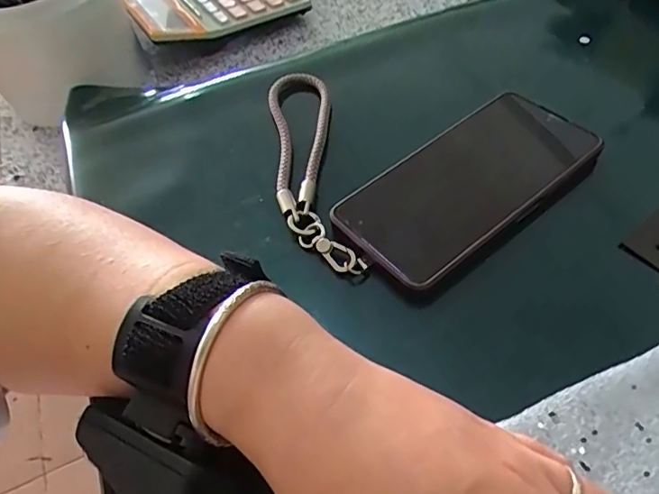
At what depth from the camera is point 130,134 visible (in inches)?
15.40

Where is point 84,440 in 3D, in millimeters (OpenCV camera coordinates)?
(-102, 80, 214)

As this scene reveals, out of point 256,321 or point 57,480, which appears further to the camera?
point 57,480

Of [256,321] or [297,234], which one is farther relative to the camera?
[297,234]

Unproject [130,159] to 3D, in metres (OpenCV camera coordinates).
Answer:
(-0.145, -0.064, 0.376)

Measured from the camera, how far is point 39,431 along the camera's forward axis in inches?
39.69

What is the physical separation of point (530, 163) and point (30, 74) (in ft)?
1.292

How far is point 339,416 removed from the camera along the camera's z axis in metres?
0.165

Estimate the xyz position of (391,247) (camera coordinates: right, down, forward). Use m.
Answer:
(0.035, 0.000, 0.288)

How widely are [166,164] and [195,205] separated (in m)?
0.047

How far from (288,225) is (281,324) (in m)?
0.130

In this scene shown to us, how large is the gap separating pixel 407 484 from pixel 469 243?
0.159 meters

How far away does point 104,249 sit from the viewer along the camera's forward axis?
22.6 cm

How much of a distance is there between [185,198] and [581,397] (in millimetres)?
256

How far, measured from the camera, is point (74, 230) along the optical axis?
9.20 inches

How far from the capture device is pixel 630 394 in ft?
0.756

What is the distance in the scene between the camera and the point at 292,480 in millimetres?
163

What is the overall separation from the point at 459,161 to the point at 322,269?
109mm

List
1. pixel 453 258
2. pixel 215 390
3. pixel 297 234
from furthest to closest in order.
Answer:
pixel 297 234
pixel 453 258
pixel 215 390

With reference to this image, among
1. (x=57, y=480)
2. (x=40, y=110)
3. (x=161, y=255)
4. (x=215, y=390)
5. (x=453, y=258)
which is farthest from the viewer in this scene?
(x=57, y=480)

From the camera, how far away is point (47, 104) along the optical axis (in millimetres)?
484

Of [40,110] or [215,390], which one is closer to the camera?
[215,390]

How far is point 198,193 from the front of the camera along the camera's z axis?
340mm
